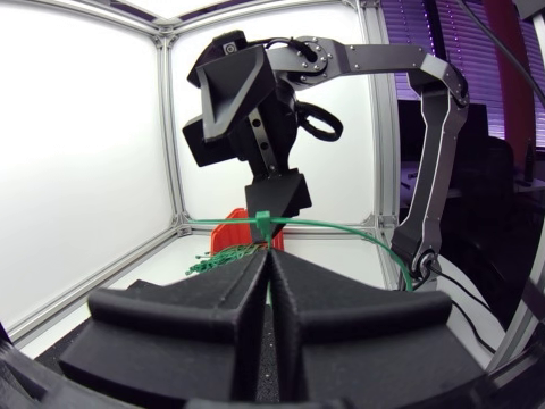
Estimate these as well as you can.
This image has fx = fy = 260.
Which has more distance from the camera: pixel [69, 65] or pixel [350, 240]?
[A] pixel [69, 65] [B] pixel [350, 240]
B
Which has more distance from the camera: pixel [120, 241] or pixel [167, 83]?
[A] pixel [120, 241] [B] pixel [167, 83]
B
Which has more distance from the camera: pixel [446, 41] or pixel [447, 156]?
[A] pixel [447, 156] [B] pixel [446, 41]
B
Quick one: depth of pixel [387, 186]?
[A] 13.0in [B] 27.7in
B
